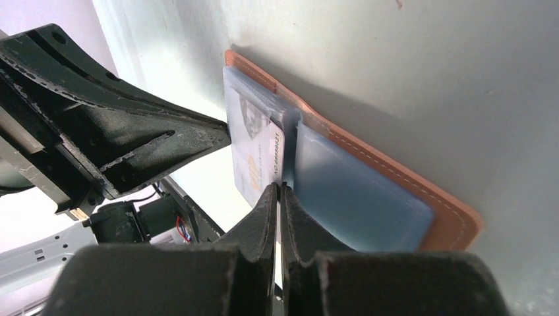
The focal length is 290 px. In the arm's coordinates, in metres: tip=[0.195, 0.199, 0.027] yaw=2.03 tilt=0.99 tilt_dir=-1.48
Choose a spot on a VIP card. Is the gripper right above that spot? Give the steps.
VIP card: pixel (254, 155)
Spot straight below the gripper: (305, 178)
Error right in the picture ≈ -0.032 m
Error up in the picture ≈ 0.005 m
Picture right, in the arm's axes = (cos(yaw), sin(yaw)) = (cos(2.03), sin(2.03)) = (-0.443, 0.896)
Picture up, in the arm's axes = (-sin(yaw), cos(yaw)) = (-0.896, -0.443)
Move = error right · picture right + error up · picture up = -0.032 · (-0.443, 0.896) + 0.005 · (-0.896, -0.443) = (0.010, -0.031) m
Target = tip + move = (0.195, 0.199) + (0.010, -0.031) = (0.205, 0.168) m
Length of the move = √(0.010² + (-0.031)²) = 0.033 m
Lined up (within 0.02 m)? 0.033 ≥ 0.02, so no
